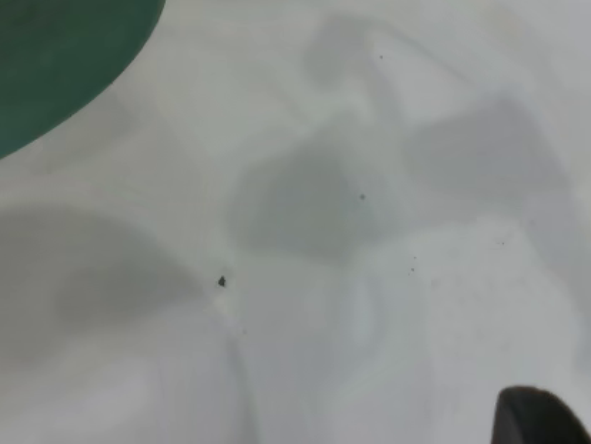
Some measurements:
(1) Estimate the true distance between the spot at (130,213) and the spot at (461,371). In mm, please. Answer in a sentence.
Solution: The distance from the spot at (130,213) to the spot at (461,371) is 211 mm.
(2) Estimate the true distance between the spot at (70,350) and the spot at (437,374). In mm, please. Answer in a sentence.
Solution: The distance from the spot at (70,350) to the spot at (437,374) is 209 mm.
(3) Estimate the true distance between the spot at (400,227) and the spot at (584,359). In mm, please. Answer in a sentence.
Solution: The distance from the spot at (400,227) to the spot at (584,359) is 171 mm.
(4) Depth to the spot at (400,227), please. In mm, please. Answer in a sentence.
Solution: The spot at (400,227) is at a depth of 471 mm.
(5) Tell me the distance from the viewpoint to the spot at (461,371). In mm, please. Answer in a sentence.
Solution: From the viewpoint of this photo, the spot at (461,371) is 473 mm away.
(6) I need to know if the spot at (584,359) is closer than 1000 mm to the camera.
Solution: yes
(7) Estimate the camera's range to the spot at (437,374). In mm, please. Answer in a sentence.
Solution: The spot at (437,374) sits 459 mm from the camera.
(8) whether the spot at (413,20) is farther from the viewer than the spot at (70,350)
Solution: yes
